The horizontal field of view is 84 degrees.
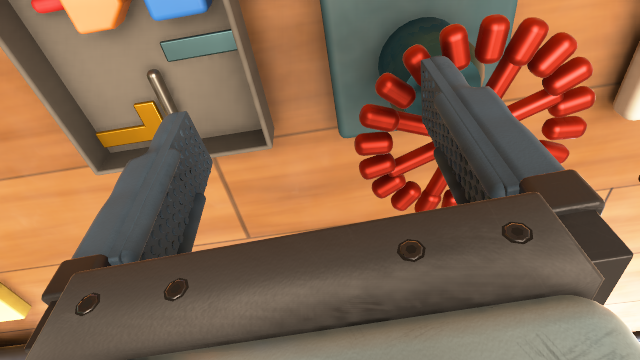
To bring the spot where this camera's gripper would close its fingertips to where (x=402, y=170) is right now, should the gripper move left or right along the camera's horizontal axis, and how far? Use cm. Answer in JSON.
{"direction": "right", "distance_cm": 4.6}

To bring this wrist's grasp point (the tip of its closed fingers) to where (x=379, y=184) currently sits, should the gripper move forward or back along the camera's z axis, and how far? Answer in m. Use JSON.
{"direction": "forward", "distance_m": 0.033}

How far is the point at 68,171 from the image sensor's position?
1.021 feet

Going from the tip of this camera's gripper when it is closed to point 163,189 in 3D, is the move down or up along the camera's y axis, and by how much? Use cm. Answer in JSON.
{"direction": "down", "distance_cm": 3.0}

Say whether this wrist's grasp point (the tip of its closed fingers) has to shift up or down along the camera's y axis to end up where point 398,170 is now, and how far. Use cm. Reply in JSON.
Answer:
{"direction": "down", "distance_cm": 2.3}

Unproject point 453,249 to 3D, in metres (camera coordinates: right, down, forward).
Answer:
(0.023, 0.012, 0.060)

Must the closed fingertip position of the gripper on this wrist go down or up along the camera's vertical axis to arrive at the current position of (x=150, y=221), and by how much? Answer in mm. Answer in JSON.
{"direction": "down", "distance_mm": 39}

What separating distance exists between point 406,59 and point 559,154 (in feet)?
0.311

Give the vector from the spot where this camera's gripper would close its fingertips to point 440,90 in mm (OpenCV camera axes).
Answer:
(45, -2, -33)

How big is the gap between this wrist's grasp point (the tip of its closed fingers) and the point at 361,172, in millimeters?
43

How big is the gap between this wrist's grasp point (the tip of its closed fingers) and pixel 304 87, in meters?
0.126

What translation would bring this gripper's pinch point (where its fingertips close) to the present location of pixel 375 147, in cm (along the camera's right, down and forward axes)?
(3.1, 1.2, 1.4)

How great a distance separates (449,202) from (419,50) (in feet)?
0.289

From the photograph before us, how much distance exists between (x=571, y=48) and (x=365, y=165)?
0.310 feet

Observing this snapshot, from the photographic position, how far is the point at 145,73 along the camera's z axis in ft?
0.817

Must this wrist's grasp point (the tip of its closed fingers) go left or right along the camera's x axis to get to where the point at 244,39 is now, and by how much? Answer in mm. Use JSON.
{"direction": "left", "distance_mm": 42}

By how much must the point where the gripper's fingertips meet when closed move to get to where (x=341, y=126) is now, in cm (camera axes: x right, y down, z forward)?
(2.1, -1.3, 11.7)

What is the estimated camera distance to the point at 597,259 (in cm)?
6.4

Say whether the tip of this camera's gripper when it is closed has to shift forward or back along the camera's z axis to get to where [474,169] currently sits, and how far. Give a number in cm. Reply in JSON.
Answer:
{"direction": "back", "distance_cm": 6.0}

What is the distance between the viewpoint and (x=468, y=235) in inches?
2.42
